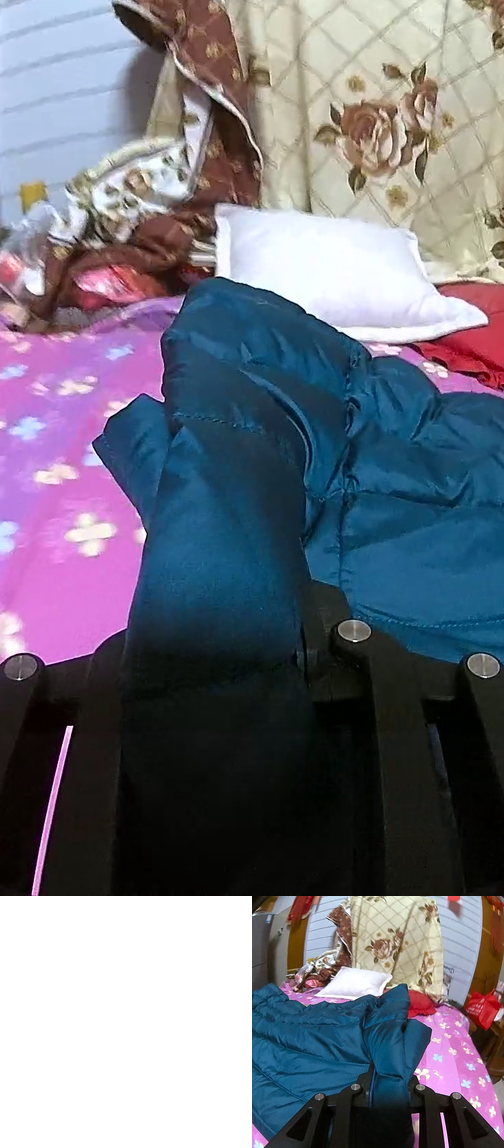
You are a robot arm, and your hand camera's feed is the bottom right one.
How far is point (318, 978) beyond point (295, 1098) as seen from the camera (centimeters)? 70.8 cm.
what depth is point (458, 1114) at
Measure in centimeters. 3.7 cm.
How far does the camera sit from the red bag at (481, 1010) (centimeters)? 69.3 cm.
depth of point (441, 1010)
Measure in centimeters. 68.0 cm.
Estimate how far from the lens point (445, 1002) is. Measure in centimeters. 78.7 cm.
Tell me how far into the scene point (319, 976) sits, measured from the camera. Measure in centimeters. 83.2 cm.
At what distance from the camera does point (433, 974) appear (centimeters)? 68.3 cm.
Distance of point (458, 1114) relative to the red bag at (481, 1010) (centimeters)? 103.2 cm.
